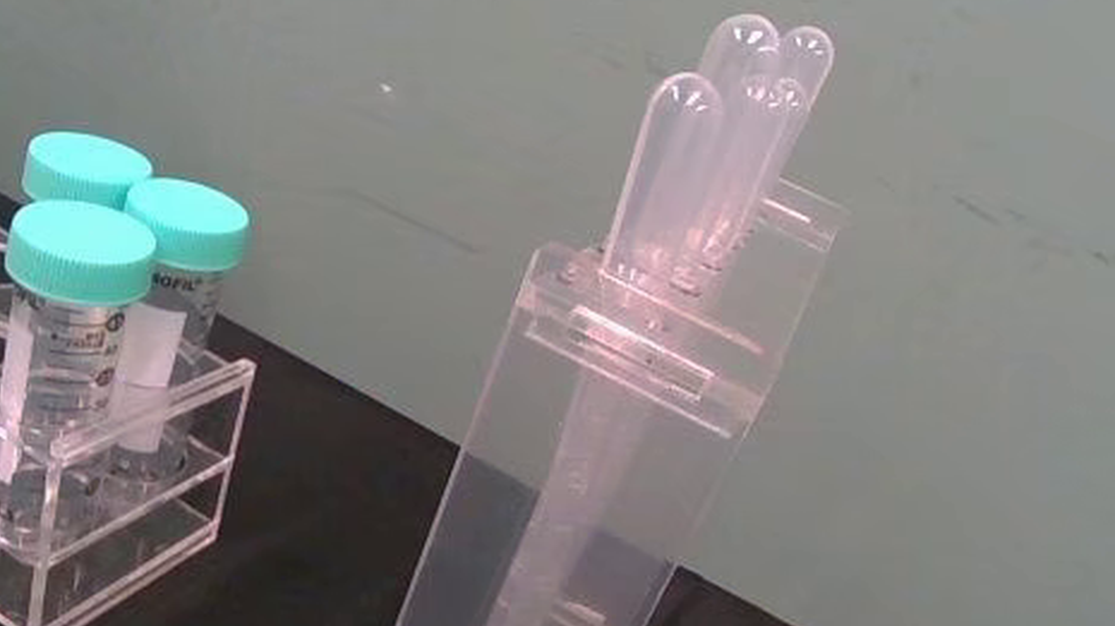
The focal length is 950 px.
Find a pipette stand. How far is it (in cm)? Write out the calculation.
Location: (622, 399)
Edge pixels: (454, 470), (667, 577)
Apparent span = sqrt((667 - 454)^2 + (577 - 470)^2) = 238 px
True span ≈ 4.4 cm
Distance = focal length * true span / apparent span = 950 * 4.4 / 238 = 17.6 cm
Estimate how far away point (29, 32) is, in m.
0.766
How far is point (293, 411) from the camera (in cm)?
41.6
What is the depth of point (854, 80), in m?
0.573
